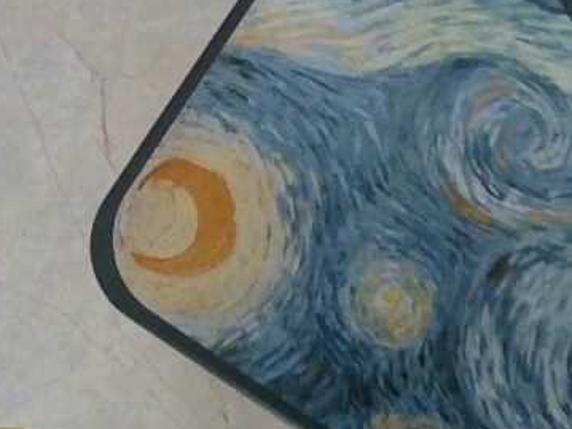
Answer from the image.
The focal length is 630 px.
Measured point to point, the surface at (568, 273) and the surface at (171, 29) are 13.5 centimetres apart.
In terms of distance to the camera, between the surface at (177, 66) and the surface at (568, 273) the larger belongs to the surface at (177, 66).
The range from the camera to the surface at (308, 168) is 10.6 centimetres.
The segment joining the surface at (177, 66) and the surface at (308, 168) has a length of 9.6 centimetres.
In this image, the depth of the surface at (126, 275) is roughly 10.8 centimetres.
The camera sees the surface at (212, 174) at a depth of 10.7 centimetres.
The actual distance between the surface at (244, 5) and the surface at (126, 275) is close to 5.1 centimetres.
